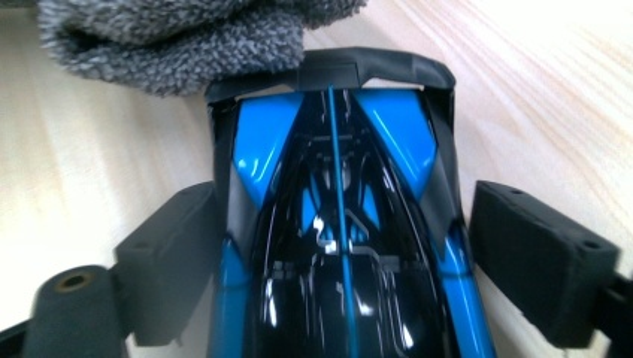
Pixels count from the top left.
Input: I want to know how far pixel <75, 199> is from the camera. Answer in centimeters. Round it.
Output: 11 centimeters
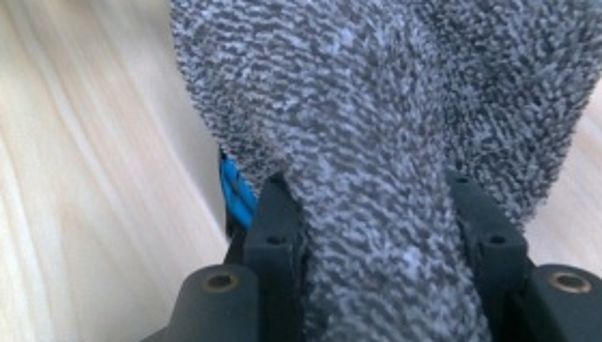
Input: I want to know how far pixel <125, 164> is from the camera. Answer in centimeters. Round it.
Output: 15 centimeters
